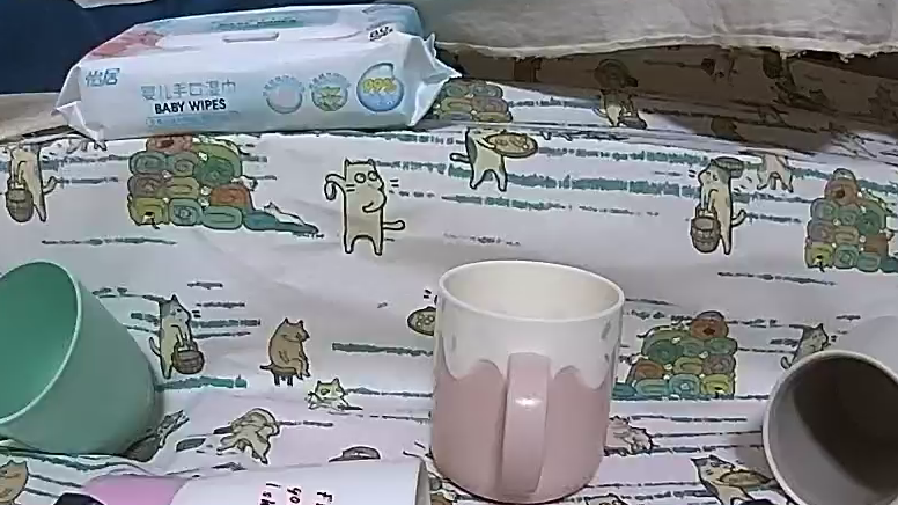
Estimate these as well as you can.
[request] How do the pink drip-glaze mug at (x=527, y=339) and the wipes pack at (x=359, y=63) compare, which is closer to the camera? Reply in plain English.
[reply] The pink drip-glaze mug, by the look of it.
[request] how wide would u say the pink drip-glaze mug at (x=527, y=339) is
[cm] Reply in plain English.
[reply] My estimate is 7.6 cm.
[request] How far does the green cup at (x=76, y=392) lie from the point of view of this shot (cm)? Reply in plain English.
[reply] It's roughly 30.8 cm from the lens.
